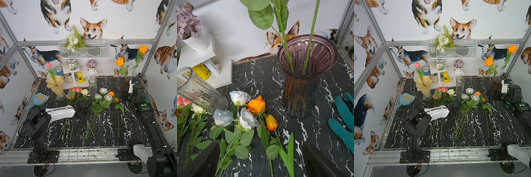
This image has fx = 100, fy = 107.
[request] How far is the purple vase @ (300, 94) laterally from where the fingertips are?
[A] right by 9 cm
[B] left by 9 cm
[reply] [A] right by 9 cm
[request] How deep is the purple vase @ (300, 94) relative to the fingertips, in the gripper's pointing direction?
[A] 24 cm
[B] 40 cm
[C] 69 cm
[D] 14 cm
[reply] [D] 14 cm
